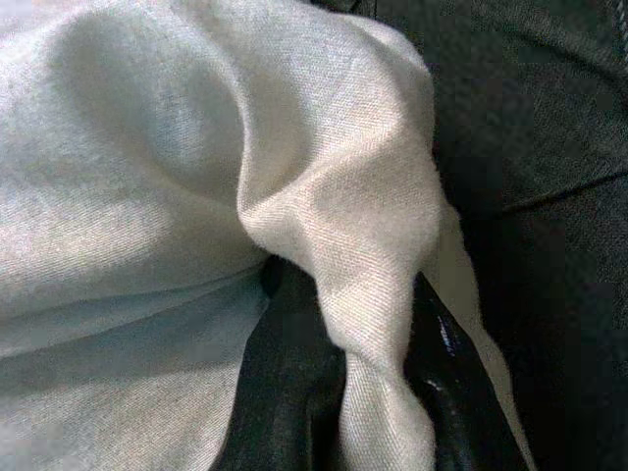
- How far away does pixel <107, 308> sit from the point where this was shot in mm?
- 73 mm.
- Roughly how far is pixel <189, 212> from pixel <366, 78> in the actual scene in mm?
- 38 mm.
- What's the distance to pixel <123, 227> from the camera position in mm?
- 62 mm.
- Work out how far pixel <197, 197> is from the camera's viewpoint. Use mm.
- 69 mm.
- Is pixel <521, 112> nearer to the point the photo was taken from than pixel <366, 78>? Reply YES or NO.
- NO.
